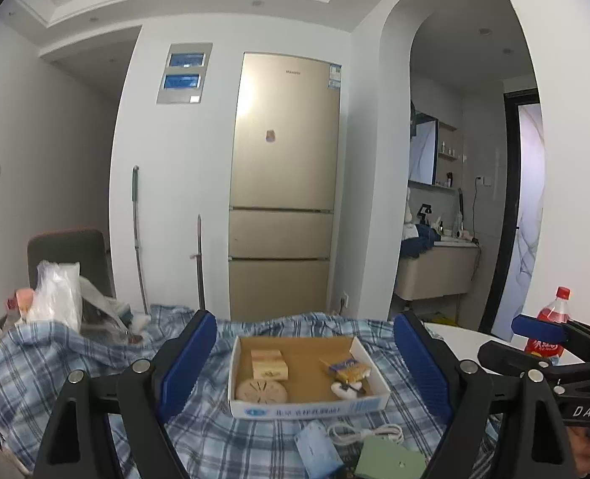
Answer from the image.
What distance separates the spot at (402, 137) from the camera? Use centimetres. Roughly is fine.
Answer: 140cm or so.
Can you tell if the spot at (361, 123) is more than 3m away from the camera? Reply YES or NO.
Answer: NO
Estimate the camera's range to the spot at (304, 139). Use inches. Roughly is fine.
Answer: I'd estimate 48in.
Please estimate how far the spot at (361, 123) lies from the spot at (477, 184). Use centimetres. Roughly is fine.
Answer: About 126cm.
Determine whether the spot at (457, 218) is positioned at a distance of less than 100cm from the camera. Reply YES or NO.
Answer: NO
